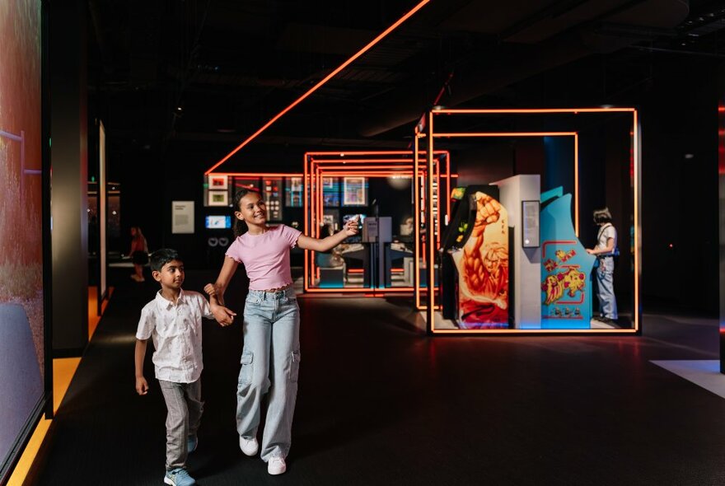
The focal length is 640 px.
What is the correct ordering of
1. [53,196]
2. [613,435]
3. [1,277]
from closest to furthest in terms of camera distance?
1. [1,277]
2. [613,435]
3. [53,196]

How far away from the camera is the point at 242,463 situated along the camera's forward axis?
3.49 meters

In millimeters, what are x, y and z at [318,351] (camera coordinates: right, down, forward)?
(-459, 1128, 6672)

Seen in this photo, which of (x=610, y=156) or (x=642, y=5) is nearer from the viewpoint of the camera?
(x=642, y=5)

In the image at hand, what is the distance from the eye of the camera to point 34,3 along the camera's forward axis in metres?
3.81

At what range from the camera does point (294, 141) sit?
17.3m

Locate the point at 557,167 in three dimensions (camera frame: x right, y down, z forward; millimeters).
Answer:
(4200, -1625, 13812)

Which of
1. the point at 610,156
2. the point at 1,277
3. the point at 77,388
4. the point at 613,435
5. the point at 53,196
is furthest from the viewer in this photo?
the point at 610,156

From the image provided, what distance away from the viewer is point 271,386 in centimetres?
344

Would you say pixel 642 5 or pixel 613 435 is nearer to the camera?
pixel 613 435

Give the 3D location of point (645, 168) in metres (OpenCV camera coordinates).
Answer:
(5.11, -1.35, 11.58)

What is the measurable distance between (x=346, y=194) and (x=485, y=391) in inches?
605

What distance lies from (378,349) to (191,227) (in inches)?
546

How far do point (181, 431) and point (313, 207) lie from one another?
959cm

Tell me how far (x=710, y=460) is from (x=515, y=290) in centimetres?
421

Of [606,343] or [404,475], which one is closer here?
[404,475]

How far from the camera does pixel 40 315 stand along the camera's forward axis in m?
3.89

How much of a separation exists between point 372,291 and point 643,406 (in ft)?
25.6

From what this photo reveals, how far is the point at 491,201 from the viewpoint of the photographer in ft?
25.3

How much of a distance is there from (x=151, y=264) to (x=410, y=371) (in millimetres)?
3066

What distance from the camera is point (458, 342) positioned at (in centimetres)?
715

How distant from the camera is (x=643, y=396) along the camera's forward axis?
16.0ft

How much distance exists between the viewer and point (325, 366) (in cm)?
591
